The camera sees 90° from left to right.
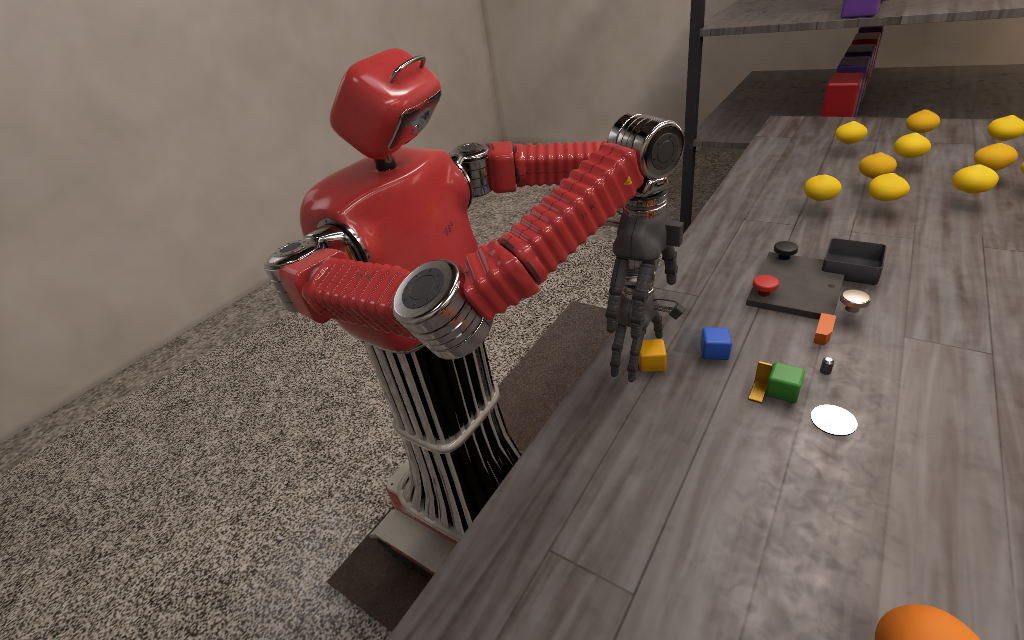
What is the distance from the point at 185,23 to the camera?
2725mm

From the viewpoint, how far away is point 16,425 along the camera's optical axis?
251.5 centimetres

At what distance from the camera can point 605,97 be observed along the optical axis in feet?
14.479

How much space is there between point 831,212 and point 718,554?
119.7 centimetres

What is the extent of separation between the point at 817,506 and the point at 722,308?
0.536 meters

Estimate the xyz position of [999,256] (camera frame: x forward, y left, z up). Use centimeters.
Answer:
(122.9, -117.6, 15.3)

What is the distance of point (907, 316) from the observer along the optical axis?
110.8cm

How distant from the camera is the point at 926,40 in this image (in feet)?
10.231

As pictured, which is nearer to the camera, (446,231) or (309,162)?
(446,231)

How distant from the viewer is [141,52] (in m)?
2.595

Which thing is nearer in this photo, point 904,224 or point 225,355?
point 904,224

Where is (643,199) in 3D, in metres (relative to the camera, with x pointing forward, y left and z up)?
(0.656, -0.169, 0.155)

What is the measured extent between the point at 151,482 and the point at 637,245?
2.348 meters

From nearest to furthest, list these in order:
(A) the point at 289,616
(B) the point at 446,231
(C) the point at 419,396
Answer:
1. (B) the point at 446,231
2. (C) the point at 419,396
3. (A) the point at 289,616

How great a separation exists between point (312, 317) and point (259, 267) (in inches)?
115.65

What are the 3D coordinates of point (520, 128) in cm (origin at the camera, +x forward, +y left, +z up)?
(506.0, -8.4, 190.2)

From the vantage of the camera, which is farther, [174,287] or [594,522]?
[174,287]

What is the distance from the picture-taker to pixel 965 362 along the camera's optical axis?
3.220 ft

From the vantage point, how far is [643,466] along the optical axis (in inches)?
35.40

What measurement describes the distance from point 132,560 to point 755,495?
2114 millimetres

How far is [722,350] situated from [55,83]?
3.083 meters

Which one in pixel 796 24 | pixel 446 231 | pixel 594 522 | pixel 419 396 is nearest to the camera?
pixel 594 522

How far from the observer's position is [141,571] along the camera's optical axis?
1.795 meters
